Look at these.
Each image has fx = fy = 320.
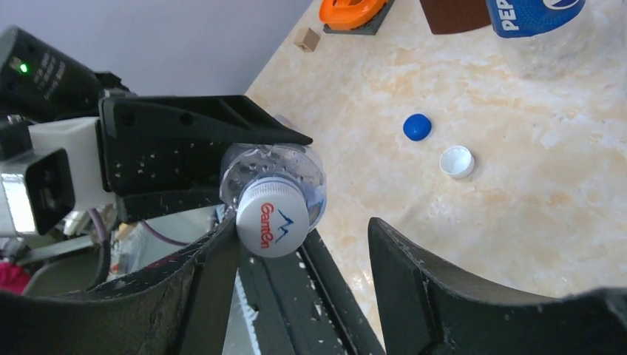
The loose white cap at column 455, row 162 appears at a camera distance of 32.5 centimeters.
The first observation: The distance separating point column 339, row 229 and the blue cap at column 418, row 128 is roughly 15.4 centimeters.
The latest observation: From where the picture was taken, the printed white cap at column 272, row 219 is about 13.6 centimeters away.
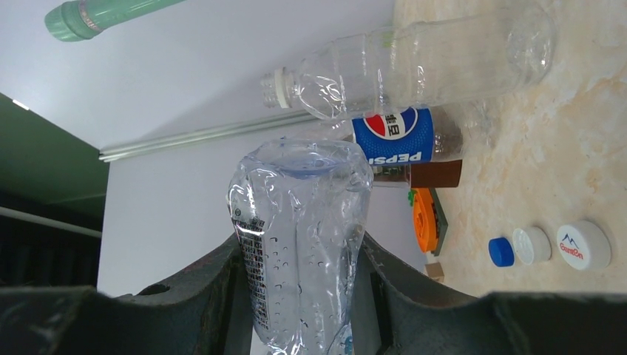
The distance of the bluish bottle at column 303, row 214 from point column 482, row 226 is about 36.4 centimeters.
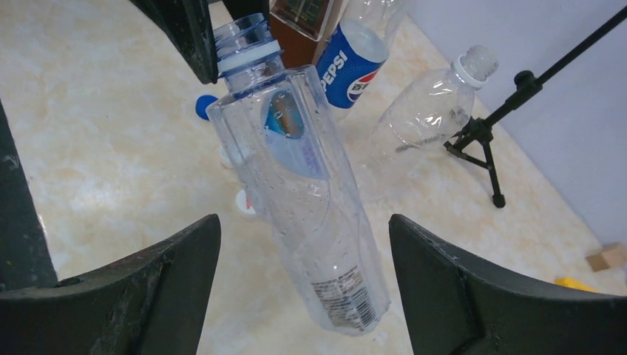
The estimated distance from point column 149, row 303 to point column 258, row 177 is 7.5 centimeters.
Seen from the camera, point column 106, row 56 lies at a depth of 37.0 centimeters.
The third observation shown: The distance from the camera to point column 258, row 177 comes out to 14.7 centimeters.
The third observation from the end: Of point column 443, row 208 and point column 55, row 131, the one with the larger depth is point column 443, row 208.
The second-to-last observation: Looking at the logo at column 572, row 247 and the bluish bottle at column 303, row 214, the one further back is the logo.
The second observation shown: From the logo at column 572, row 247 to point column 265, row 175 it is 22.4 centimeters.
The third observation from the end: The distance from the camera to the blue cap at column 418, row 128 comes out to 36.0 centimeters.
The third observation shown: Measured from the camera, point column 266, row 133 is 13.9 centimeters away.
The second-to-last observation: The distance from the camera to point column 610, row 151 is 18.3 centimeters.
